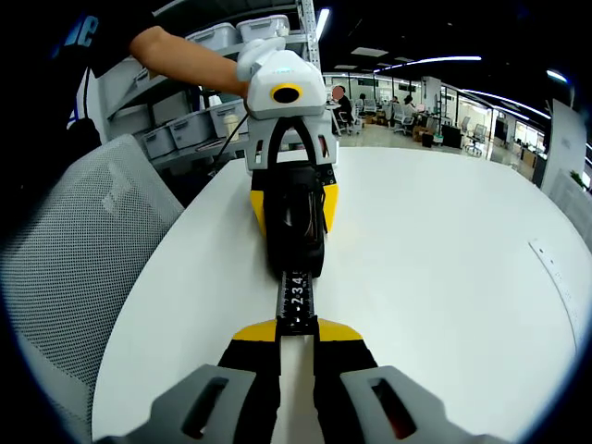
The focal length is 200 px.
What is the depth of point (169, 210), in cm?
29.1
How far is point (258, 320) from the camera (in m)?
0.138
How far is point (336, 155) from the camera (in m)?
0.195
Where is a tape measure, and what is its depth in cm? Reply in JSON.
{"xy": [297, 319], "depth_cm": 11.9}
